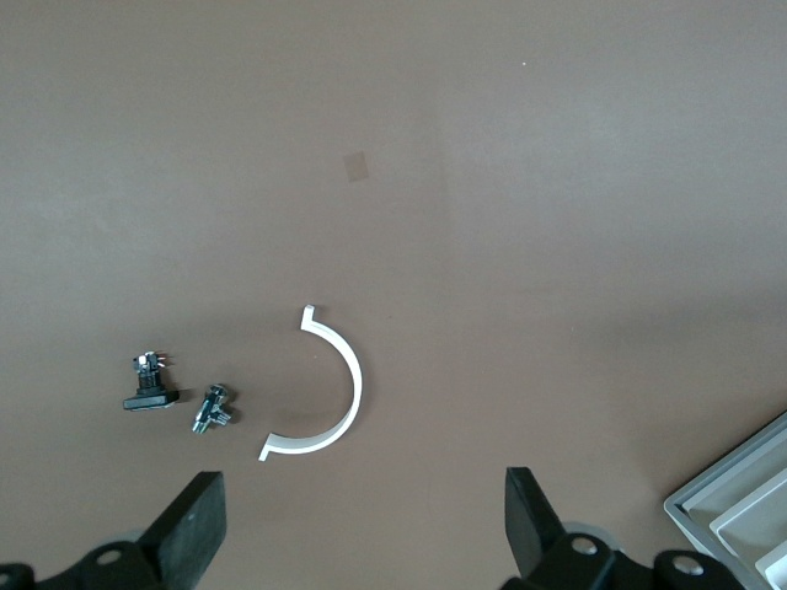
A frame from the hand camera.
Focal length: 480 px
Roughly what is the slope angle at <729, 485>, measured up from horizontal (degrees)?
58°
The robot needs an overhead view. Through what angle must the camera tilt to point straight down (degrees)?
9°
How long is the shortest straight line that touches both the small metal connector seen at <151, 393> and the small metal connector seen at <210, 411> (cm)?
2.7 cm
